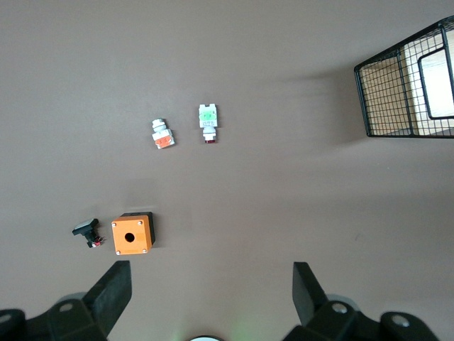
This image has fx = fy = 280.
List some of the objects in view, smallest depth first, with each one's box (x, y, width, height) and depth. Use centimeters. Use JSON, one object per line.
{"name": "black wire basket", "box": [355, 16, 99, 122], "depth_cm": 45.1}
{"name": "white green contact block", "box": [199, 104, 19, 40], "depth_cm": 59.0}
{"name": "orange box", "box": [111, 212, 44, 43], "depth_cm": 59.5}

